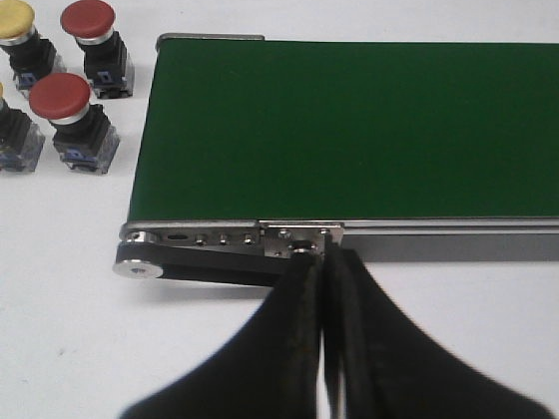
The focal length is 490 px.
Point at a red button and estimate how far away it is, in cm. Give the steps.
Location: (87, 18)
Edges: (61, 18), (114, 18)
Size in pixels = 114 − 61 = 53 px
Physical size ≈ 3.7 cm
Distance = focal length × physical size ÷ size in pixels = 490 × 3.7 ÷ 53 = 34.2 cm
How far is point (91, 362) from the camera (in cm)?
31.0
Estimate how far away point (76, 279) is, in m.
0.338
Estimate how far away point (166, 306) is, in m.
0.331
